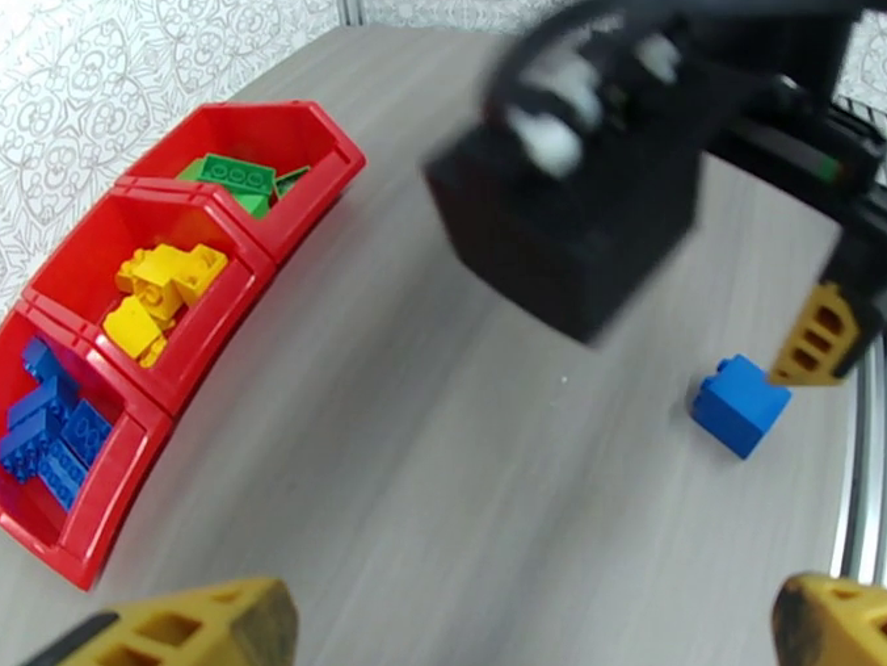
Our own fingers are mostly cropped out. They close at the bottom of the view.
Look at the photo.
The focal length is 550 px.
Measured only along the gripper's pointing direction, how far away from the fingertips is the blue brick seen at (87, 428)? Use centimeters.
15 centimeters
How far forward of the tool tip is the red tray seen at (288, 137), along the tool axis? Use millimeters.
368 millimeters
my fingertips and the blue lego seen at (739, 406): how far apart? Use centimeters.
20 centimeters
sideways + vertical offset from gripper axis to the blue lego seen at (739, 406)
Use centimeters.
right by 11 centimeters, down by 6 centimeters
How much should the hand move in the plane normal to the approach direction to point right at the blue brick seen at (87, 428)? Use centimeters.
left by 28 centimeters, down by 8 centimeters
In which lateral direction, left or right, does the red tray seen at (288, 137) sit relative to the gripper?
left
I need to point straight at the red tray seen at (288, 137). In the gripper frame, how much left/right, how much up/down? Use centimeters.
left by 19 centimeters, up by 6 centimeters
